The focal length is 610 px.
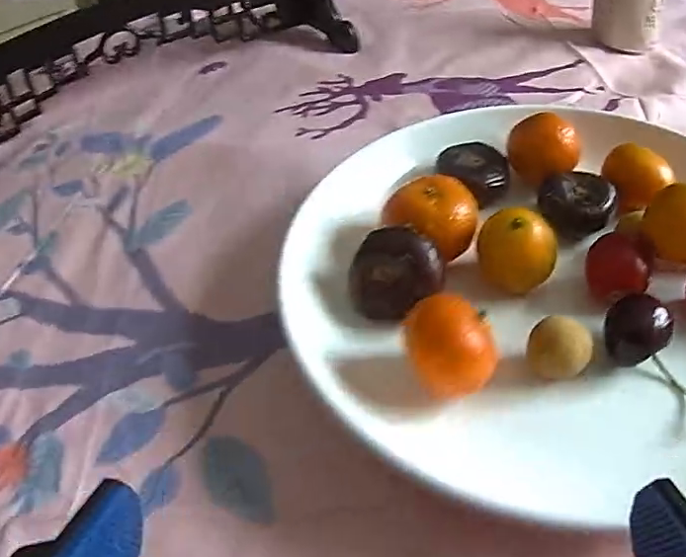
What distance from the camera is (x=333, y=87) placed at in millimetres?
450

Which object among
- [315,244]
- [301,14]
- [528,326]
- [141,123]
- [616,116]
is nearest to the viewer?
[528,326]

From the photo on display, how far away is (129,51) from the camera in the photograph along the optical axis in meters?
0.50

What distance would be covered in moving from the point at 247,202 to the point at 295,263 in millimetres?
100

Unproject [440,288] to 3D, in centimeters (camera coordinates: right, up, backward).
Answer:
(4.0, -0.4, -25.1)

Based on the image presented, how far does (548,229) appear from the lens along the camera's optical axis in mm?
247

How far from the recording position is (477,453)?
0.20 meters

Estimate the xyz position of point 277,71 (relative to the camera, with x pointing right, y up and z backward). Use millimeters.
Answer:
(-57, 174, -490)

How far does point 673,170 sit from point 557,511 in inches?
8.84

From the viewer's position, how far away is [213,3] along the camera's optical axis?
504 millimetres

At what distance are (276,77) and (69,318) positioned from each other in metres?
0.27

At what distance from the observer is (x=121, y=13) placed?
46.6cm

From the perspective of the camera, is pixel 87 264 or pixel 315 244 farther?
pixel 87 264

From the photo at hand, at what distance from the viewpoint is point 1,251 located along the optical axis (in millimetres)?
362

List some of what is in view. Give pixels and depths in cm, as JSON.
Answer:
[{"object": "stemmed dark cherry", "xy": [639, 328], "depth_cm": 21.4}, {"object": "drink can", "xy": [629, 0], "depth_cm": 43.5}, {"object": "white plate", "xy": [582, 474], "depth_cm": 19.5}, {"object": "small tan longan", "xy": [559, 348], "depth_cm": 21.6}]

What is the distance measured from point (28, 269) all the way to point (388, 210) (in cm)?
22.7

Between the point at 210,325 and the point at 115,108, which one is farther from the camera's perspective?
the point at 115,108

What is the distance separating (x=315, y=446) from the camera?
0.23m
